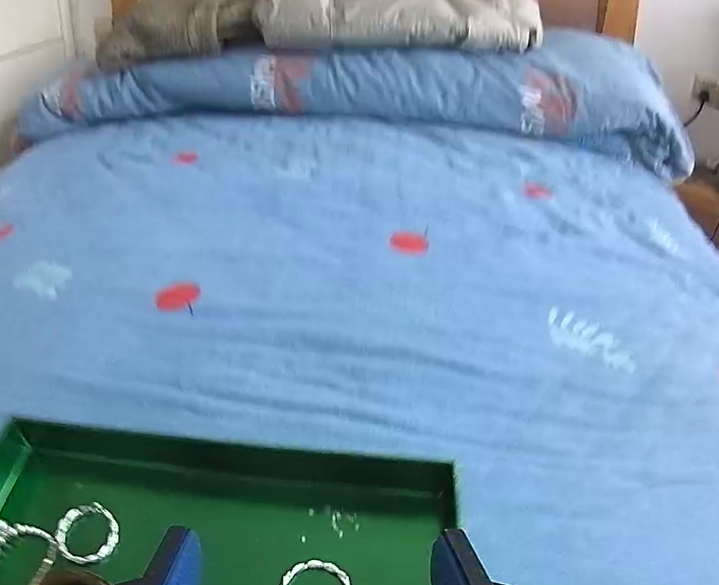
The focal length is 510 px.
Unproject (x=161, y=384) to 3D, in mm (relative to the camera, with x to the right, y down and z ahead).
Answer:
(-149, 66, 361)

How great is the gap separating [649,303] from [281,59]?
0.83 m

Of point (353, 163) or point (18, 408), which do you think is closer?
point (18, 408)

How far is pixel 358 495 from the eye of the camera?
0.29m

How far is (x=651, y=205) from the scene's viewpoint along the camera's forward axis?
2.668 ft

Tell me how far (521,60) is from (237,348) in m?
0.92

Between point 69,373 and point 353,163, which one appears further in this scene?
point 353,163

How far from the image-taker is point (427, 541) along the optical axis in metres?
0.26

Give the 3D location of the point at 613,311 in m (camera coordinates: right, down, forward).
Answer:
(0.267, 0.008, 0.494)

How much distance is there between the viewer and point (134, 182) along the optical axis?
2.348 feet

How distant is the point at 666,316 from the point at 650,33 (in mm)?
1253

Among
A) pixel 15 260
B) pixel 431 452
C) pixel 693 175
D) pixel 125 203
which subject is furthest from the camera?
pixel 693 175

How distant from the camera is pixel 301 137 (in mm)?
883

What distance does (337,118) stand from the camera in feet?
3.26

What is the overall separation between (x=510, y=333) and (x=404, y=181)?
343 millimetres

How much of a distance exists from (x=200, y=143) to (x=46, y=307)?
50.6 centimetres

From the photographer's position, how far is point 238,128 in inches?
37.24

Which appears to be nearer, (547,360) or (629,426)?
(629,426)

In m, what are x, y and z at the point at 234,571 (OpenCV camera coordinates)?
(-0.067, 0.149, 0.240)

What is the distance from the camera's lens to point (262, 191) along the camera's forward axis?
0.67 meters

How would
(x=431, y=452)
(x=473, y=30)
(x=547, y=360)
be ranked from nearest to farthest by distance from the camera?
(x=431, y=452) → (x=547, y=360) → (x=473, y=30)

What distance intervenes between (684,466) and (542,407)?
0.13 metres

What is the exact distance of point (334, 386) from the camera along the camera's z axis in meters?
0.37
